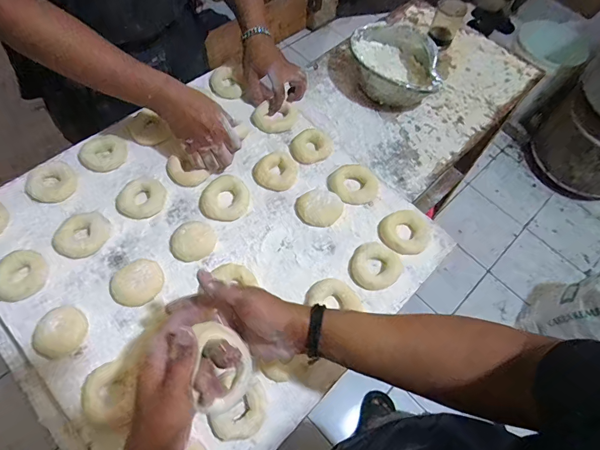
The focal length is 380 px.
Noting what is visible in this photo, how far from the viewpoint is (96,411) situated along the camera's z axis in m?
0.456

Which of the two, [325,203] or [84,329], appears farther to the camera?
[325,203]

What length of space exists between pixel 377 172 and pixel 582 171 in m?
1.606

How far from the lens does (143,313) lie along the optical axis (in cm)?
52.7

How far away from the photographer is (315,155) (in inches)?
26.82

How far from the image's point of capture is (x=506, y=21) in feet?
7.054

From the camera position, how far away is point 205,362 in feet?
1.247

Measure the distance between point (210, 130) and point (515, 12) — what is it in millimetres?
2262

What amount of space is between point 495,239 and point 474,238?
7.8cm

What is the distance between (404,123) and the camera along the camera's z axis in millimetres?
802

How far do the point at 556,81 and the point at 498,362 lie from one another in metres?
1.631

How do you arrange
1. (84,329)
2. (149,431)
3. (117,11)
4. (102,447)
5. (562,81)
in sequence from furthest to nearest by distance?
(562,81), (117,11), (84,329), (102,447), (149,431)

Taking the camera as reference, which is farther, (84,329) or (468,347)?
(84,329)

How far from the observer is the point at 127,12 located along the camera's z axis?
61.0cm

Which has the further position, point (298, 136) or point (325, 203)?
point (298, 136)

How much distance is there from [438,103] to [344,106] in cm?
21.1

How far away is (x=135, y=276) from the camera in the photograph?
0.535m

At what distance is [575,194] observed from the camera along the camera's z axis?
162.7 centimetres

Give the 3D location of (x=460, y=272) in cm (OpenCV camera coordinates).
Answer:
(62.1, 18.2, 147.3)

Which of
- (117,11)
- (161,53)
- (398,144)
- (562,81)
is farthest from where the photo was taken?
(562,81)

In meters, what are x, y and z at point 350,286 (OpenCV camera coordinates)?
(0.076, 0.093, 0.570)

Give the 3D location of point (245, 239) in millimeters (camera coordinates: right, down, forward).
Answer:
(-86, 23, 598)

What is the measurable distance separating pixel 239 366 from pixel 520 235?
1539 millimetres
